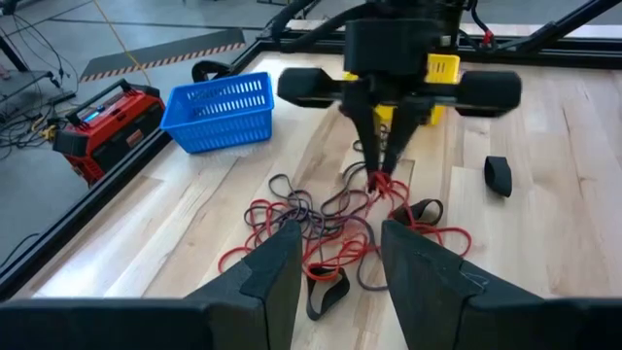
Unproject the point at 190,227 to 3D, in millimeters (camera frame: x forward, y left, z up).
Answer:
(359, 140, -56)

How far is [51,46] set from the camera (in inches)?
127.71

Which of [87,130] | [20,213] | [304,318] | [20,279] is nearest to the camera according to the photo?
[304,318]

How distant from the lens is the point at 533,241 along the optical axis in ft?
0.986

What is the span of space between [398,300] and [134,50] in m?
3.694

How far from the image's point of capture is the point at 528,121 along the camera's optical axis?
16.75 inches

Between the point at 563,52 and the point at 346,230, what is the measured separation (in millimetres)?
490

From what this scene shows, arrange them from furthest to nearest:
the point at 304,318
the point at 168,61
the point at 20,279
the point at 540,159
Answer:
the point at 168,61
the point at 540,159
the point at 20,279
the point at 304,318

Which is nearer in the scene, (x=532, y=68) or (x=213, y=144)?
(x=213, y=144)

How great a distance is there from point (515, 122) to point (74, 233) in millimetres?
576

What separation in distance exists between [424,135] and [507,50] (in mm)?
256

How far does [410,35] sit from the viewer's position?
196mm

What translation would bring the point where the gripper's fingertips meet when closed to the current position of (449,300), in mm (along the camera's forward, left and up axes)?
(-47, -17, -6)

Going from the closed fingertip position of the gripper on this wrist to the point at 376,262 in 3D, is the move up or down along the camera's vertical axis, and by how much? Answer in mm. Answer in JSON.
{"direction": "down", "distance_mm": 63}

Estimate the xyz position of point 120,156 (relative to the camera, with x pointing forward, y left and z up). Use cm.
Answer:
(151.6, 93.5, 10.6)

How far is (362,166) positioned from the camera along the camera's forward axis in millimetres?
396

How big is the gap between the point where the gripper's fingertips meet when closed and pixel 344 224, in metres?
0.231

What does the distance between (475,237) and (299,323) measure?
0.189 meters

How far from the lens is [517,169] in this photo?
0.367 m

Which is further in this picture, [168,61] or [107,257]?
[168,61]

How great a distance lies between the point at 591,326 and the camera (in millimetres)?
35

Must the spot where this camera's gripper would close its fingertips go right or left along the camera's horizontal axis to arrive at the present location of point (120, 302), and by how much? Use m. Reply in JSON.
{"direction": "left", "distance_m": 0.032}

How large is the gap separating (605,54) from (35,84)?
12.237ft

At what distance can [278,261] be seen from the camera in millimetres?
74

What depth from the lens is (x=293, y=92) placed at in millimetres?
268

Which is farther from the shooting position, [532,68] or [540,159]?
[532,68]

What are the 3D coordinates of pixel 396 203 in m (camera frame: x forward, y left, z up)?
(0.351, -0.092, -0.029)
